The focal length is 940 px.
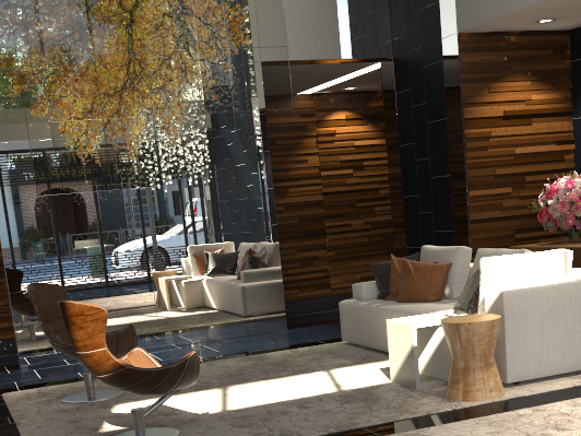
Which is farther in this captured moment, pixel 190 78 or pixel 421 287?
pixel 190 78

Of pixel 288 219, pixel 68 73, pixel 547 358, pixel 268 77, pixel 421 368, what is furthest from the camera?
pixel 288 219

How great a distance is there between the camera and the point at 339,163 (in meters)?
13.7

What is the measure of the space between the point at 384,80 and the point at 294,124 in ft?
8.85

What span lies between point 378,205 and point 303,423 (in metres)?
8.36

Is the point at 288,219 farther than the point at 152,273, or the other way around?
the point at 288,219

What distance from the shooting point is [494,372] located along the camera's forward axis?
596 cm

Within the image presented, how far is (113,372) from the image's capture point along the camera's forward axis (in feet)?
18.0

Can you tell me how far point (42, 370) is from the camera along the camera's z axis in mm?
8961

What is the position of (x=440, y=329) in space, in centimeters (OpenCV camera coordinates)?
(104, 77, 649)

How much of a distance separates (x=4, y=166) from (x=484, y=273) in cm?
498

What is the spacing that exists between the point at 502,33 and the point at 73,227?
4.60 m

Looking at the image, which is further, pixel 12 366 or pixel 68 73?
pixel 12 366

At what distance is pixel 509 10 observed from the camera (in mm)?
8613

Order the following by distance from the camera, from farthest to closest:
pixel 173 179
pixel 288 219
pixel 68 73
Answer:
1. pixel 288 219
2. pixel 173 179
3. pixel 68 73

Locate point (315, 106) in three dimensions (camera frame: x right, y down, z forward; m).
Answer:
(0.35, -1.50, 13.54)

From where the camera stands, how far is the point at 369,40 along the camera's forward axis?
10.6 metres

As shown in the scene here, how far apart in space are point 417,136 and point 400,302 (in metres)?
2.76

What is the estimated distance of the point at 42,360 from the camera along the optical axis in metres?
9.31

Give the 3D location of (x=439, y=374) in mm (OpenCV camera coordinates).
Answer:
(1051, 1093, 6537)

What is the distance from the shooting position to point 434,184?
10.1m

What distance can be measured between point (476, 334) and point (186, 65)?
4.26 metres

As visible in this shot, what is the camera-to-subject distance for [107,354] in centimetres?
545
